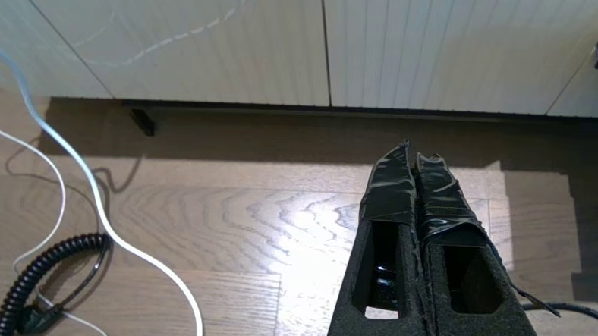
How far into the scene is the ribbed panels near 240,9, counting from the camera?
About 20.7 in from the camera.
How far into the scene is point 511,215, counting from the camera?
About 28.9 in from the camera.
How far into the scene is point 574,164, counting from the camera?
About 29.8 in from the camera.
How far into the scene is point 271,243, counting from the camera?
About 29.8 in from the camera.
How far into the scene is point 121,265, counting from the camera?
About 30.2 in from the camera.
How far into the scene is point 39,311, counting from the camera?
About 29.1 in from the camera.
